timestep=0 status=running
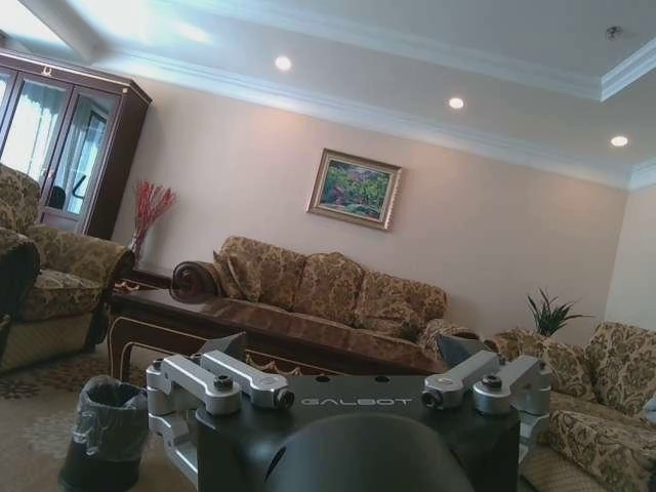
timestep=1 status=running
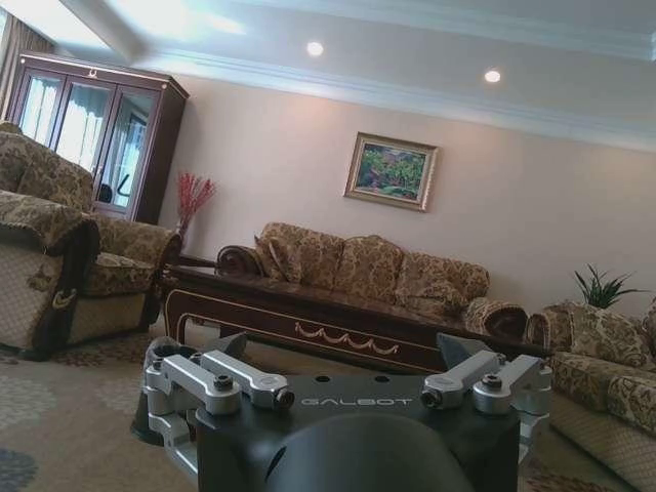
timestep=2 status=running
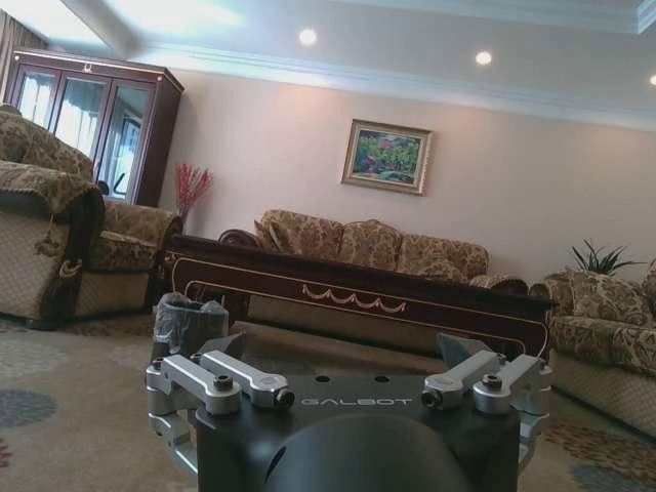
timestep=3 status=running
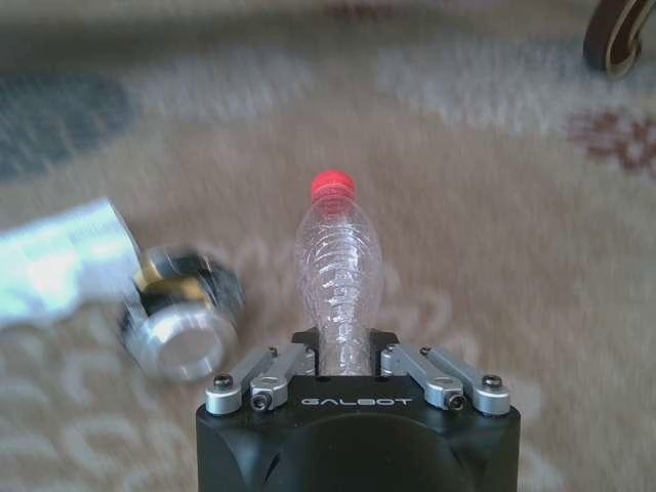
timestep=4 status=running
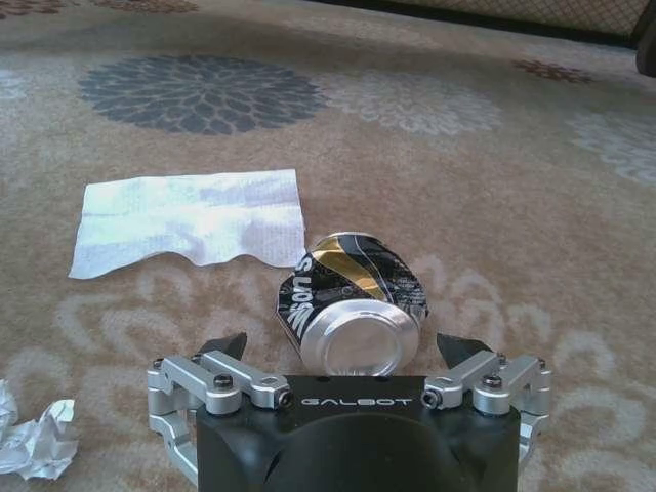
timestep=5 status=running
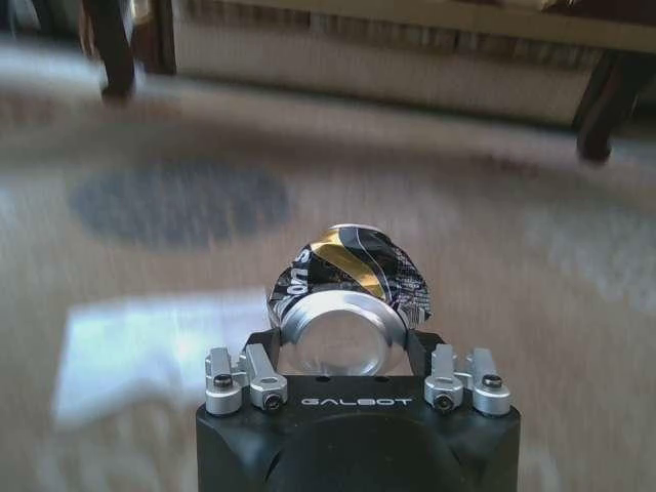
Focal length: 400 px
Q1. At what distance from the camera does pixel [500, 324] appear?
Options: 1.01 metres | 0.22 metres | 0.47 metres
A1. 0.47 metres

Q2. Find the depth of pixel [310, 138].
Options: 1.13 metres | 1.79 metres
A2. 1.13 metres

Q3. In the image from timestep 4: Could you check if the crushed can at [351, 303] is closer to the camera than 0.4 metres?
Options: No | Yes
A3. Yes

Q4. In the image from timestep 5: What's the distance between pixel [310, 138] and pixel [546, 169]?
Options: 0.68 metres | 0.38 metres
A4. 0.68 metres

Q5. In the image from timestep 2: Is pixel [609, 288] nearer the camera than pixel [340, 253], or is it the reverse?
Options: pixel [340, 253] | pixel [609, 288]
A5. pixel [609, 288]

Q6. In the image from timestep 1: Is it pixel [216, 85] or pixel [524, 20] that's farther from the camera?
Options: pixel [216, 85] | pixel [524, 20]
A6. pixel [216, 85]

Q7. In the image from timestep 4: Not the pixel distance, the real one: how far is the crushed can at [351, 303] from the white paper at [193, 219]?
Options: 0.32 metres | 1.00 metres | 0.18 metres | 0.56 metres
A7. 0.18 metres

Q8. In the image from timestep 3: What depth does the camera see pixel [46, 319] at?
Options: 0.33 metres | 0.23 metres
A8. 0.33 metres

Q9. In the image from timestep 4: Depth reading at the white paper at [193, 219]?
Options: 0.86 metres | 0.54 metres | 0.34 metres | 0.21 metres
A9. 0.34 metres

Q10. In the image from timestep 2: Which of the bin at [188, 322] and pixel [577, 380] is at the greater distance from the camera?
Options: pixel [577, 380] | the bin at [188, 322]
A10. pixel [577, 380]

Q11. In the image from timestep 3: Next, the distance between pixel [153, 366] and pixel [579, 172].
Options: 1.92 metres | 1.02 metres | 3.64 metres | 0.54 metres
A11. 0.54 metres

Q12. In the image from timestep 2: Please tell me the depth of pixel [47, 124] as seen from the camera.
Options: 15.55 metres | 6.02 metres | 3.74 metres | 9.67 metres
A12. 3.74 metres

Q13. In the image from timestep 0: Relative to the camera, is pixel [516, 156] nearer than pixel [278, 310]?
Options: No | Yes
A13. No

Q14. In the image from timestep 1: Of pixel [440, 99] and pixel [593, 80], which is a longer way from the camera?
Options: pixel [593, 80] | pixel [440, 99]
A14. pixel [440, 99]

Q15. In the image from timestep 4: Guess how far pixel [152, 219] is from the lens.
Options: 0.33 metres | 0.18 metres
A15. 0.33 metres

